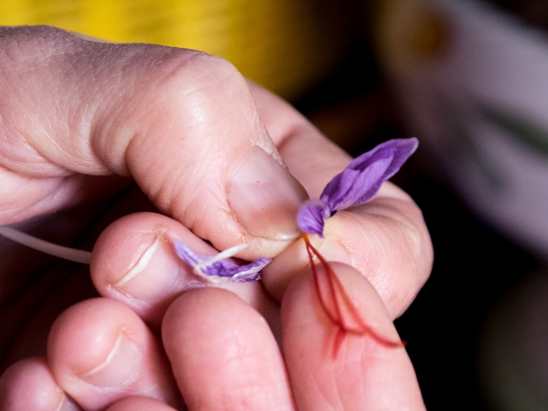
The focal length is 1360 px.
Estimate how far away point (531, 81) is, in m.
0.281
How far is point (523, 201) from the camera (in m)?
0.305
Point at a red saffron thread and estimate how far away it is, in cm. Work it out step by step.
Pixel: (339, 301)
Opposite edges: (303, 233), (388, 347)
Size in pixels = √((388 - 303)² + (347 - 233)²) = 142 px
Physical size ≈ 2.0 cm
Distance = focal length · physical size / size in pixels = 1360 · 2.0 / 142 = 19.2 cm
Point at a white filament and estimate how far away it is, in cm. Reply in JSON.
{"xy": [45, 246], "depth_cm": 22.2}
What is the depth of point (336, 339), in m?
0.186
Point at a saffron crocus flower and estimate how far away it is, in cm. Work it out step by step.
Pixel: (314, 210)
Opposite edges: (202, 276), (417, 144)
Size in pixels = √((417 - 202)² + (276 - 144)²) = 252 px
Physical size ≈ 3.6 cm
Distance = focal length · physical size / size in pixels = 1360 · 3.6 / 252 = 19.4 cm
